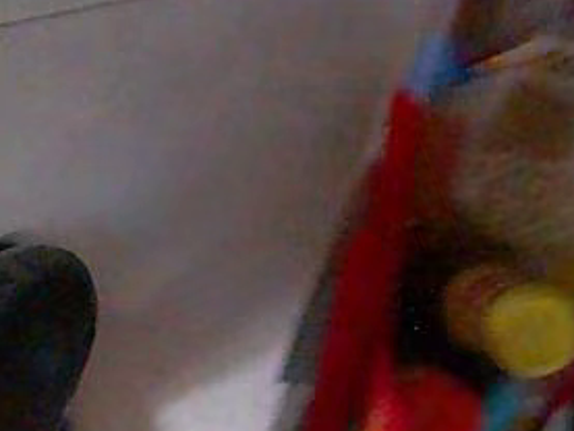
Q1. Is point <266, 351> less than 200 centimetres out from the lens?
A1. Yes

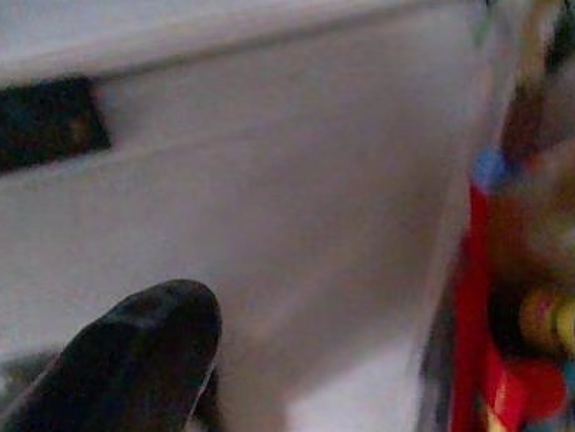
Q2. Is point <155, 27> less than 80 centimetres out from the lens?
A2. Yes

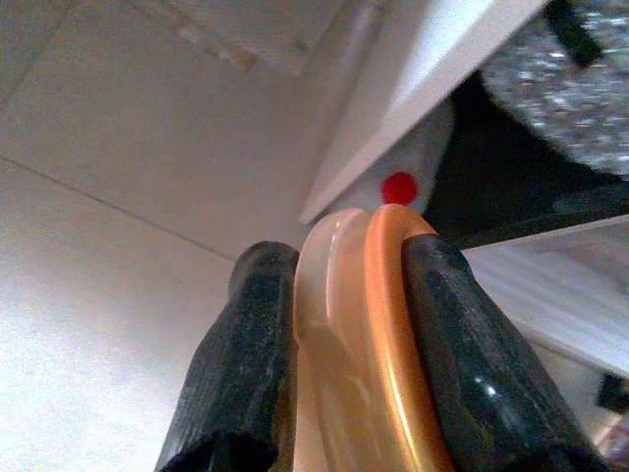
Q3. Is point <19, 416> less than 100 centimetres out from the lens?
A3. Yes

